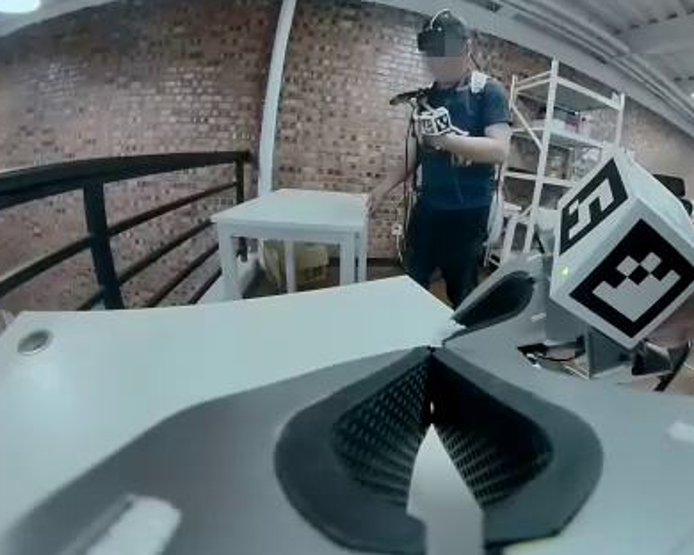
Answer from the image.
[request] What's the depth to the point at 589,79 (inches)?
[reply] 66.6 in
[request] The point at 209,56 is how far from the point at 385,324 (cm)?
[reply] 264.0 cm
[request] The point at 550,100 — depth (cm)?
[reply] 135.9 cm
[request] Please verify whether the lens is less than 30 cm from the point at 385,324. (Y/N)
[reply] N
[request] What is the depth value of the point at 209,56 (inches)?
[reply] 71.6 in
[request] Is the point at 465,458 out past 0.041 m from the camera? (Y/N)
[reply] Y
